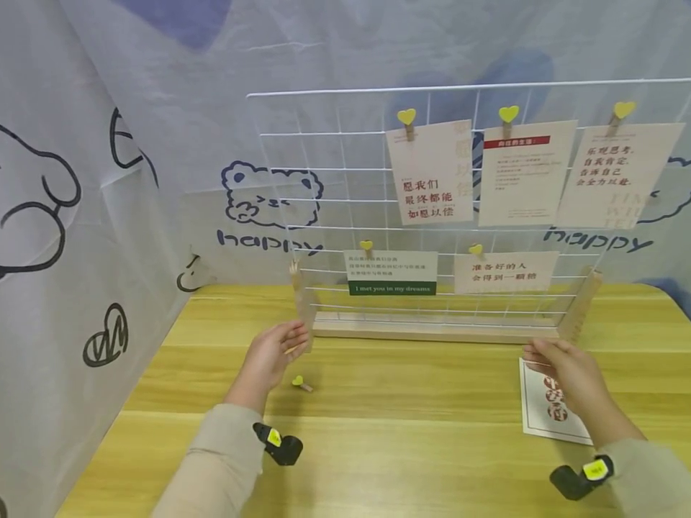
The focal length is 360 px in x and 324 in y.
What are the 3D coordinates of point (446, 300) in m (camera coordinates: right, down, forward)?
(0.175, 0.079, 0.615)

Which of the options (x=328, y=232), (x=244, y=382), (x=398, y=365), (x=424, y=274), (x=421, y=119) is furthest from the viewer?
(x=328, y=232)

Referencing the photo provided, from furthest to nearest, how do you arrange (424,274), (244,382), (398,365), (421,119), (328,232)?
1. (328,232)
2. (398,365)
3. (424,274)
4. (421,119)
5. (244,382)

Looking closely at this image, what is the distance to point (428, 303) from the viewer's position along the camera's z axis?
2.060ft

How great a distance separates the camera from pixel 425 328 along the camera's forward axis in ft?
2.177

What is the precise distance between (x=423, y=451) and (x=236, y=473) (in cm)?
29.1

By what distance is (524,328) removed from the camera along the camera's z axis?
2.116ft

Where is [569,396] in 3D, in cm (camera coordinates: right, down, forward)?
(25.9, 17.6, 40.4)

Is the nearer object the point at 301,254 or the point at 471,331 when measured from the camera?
the point at 471,331

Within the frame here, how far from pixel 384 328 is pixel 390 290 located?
119 mm

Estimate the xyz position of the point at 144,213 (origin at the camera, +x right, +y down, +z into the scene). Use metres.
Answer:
(-0.352, -0.088, 0.655)

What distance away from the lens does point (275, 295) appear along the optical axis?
833 mm

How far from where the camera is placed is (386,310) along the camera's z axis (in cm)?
67.0

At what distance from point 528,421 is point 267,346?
41.3cm

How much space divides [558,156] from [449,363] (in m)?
0.406

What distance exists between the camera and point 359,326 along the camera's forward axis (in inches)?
26.85

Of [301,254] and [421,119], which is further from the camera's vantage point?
[301,254]

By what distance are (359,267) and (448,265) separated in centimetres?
13.8

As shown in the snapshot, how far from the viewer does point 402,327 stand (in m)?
0.670

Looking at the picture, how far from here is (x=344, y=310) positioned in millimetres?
697

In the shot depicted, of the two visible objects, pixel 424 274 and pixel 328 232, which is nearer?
pixel 424 274

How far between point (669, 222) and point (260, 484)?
0.811m

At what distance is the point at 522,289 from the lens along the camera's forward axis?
0.557 metres
